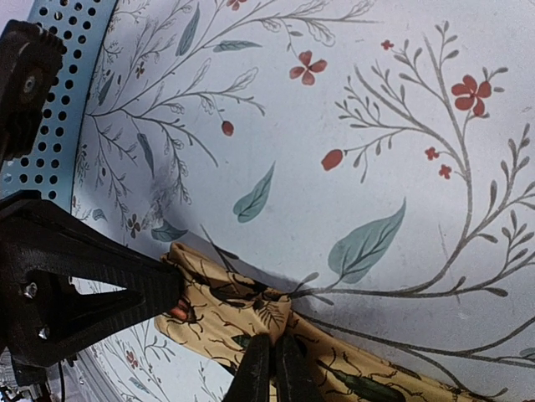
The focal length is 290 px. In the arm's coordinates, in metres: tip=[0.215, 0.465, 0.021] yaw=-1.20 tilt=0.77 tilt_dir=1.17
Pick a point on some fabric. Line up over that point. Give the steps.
Fabric: pixel (223, 309)
Where the gripper would land: (284, 337)
Error right in the image ≈ -0.018 m
Error up in the image ≈ 0.012 m
Image right, in the arm's axes = (cos(yaw), sin(yaw)) = (cos(-1.20), sin(-1.20)) = (0.362, -0.932)
Image up, in the arm's axes = (-sin(yaw), cos(yaw)) = (0.932, 0.362)
Move = error right * image right + error up * image up = -0.018 * (0.362, -0.932) + 0.012 * (0.932, 0.362) = (0.005, 0.021) m
Target = tip + move = (0.215, 0.465) + (0.005, 0.021) = (0.220, 0.486) m
Length of the move = sqrt(0.005^2 + 0.021^2) = 0.022 m
Already lined up (within 0.02 m)? 0.022 >= 0.02, so no
